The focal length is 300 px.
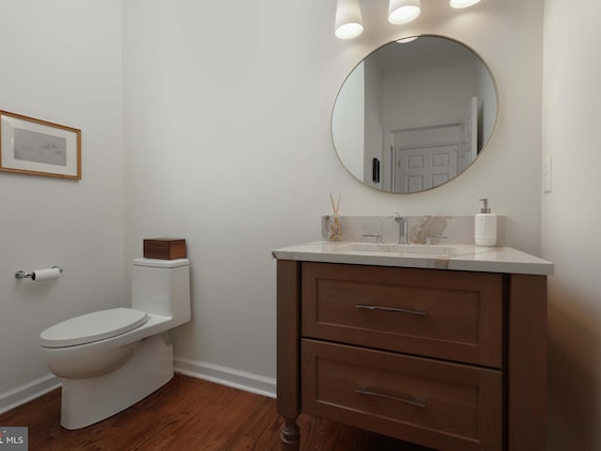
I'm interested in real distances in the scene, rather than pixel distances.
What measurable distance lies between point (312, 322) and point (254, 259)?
767 mm

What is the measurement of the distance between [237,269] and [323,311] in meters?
0.87

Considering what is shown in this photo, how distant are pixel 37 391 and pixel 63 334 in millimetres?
693

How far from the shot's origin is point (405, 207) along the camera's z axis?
1427mm

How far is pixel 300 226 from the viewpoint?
5.27 feet

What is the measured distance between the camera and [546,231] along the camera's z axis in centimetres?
118

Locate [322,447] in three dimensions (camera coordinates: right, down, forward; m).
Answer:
(0.09, 0.94, 1.28)

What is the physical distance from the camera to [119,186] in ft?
6.99

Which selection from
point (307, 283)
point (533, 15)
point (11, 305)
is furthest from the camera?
point (11, 305)

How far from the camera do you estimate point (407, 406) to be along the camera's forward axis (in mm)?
906

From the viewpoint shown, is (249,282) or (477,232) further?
(249,282)

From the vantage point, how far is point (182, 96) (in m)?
1.90

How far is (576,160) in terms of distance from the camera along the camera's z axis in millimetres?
920

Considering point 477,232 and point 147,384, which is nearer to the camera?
point 477,232

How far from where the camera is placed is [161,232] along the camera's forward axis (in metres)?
2.00

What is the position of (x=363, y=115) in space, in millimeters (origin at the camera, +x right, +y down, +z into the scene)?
(311, -542, 1502)

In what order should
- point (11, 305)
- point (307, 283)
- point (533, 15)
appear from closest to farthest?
point (307, 283) < point (533, 15) < point (11, 305)

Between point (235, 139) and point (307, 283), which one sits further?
point (235, 139)

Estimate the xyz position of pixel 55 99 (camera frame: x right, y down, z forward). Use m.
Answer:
(-1.45, -0.74, 1.75)

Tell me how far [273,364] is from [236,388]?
287 mm

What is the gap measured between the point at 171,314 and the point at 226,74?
1429mm

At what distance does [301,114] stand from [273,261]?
0.80 metres

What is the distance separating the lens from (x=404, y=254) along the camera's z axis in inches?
38.9
